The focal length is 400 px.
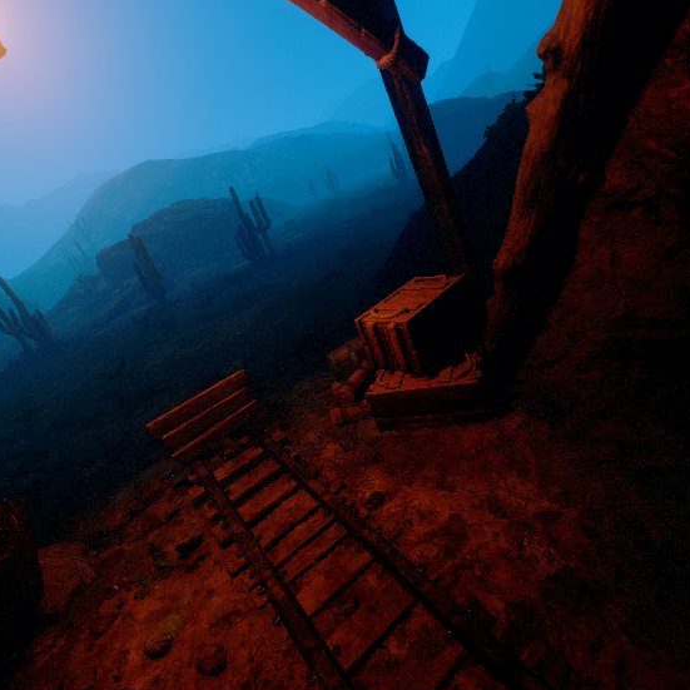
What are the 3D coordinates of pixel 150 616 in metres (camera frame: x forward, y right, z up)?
(2.95, -1.49, -2.08)

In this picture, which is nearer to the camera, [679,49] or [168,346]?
[679,49]

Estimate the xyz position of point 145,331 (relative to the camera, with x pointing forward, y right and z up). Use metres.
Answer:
(14.71, -7.42, 0.50)

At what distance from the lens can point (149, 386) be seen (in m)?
9.49

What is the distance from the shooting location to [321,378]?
20.8 ft

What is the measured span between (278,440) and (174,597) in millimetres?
1804

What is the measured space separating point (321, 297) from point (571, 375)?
782 centimetres

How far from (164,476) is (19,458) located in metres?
4.97

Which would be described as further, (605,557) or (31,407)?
(31,407)

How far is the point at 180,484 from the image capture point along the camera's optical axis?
4.78 m

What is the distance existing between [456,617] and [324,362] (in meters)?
5.03

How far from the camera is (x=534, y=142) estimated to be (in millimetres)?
2708

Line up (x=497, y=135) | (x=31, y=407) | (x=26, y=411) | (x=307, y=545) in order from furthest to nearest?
1. (x=31, y=407)
2. (x=26, y=411)
3. (x=497, y=135)
4. (x=307, y=545)

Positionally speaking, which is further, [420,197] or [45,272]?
[45,272]

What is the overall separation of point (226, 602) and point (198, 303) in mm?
15823

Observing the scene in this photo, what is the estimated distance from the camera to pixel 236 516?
3471mm

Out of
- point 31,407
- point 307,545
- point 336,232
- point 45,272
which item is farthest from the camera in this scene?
point 45,272

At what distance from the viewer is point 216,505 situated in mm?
3809

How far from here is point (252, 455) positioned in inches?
173

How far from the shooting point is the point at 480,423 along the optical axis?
3.66 m

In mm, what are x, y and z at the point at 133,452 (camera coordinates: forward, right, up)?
(6646, -3605, -1835)

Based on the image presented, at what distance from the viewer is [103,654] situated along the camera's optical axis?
277 centimetres

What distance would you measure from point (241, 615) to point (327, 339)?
574 cm
